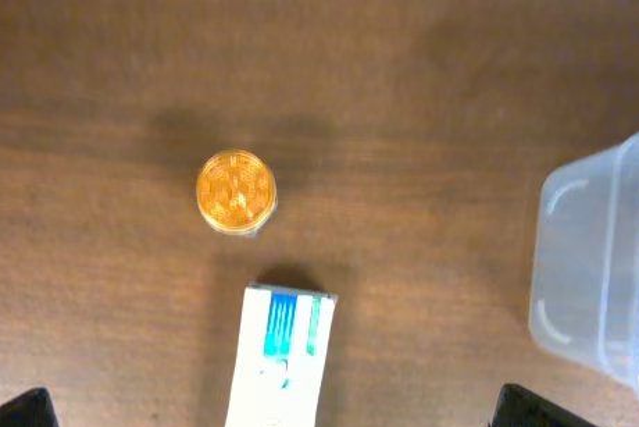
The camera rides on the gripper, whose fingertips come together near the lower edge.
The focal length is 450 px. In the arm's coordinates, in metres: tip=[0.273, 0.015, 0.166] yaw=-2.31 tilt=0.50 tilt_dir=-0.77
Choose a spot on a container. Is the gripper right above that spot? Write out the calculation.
Container: pixel (628, 255)
Spot straight below the gripper: (273, 327)
Error right in the picture ≈ 0.165 m
Error up in the picture ≈ 0.039 m
Picture right, in the arm's axes = (cos(yaw), sin(yaw)) = (cos(-2.31), sin(-2.31)) = (-0.674, -0.739)
Picture up, in the arm's axes = (-sin(yaw), cos(yaw)) = (0.739, -0.674)
Move = error right × picture right + error up × picture up = 0.165 × (-0.674, -0.739) + 0.039 × (0.739, -0.674) = (-0.082, -0.148) m
New position = tip + move = (0.273, 0.015) + (-0.082, -0.148) = (0.191, -0.133) m
Length of the move = √((-0.082)² + (-0.148)²) = 0.169 m
Lined up (within 0.02 m)? 0.169 ≥ 0.02, so no
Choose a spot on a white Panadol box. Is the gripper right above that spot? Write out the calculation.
White Panadol box: pixel (285, 313)
Spot straight below the gripper: (273, 327)
Error right in the picture ≈ 0.006 m
Error up in the picture ≈ 0.008 m
Picture right, in the arm's axes = (cos(yaw), sin(yaw)) = (cos(-2.31), sin(-2.31)) = (-0.674, -0.739)
Picture up, in the arm's axes = (-sin(yaw), cos(yaw)) = (0.739, -0.674)
Move = error right × picture right + error up × picture up = 0.006 × (-0.674, -0.739) + 0.008 × (0.739, -0.674) = (0.002, -0.010) m
New position = tip + move = (0.273, 0.015) + (0.002, -0.010) = (0.275, 0.005) m
Length of the move = √(0.002² + (-0.010)²) = 0.010 m
Lined up (within 0.02 m)? 0.010 < 0.02, so yes
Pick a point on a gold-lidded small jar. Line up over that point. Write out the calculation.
Gold-lidded small jar: pixel (236, 180)
Spot straight below the gripper: (273, 327)
Error right in the picture ≈ -0.019 m
Error up in the picture ≈ 0.075 m
Picture right, in the arm's axes = (cos(yaw), sin(yaw)) = (cos(-2.31), sin(-2.31)) = (-0.674, -0.739)
Picture up, in the arm's axes = (-sin(yaw), cos(yaw)) = (0.739, -0.674)
Move = error right × picture right + error up × picture up = -0.019 × (-0.674, -0.739) + 0.075 × (0.739, -0.674) = (0.068, -0.037) m
New position = tip + move = (0.273, 0.015) + (0.068, -0.037) = (0.341, -0.022) m
Length of the move = √(0.068² + (-0.037)²) = 0.077 m
Lined up to begin with (within 0.02 m)? 0.077 ≥ 0.02, so no
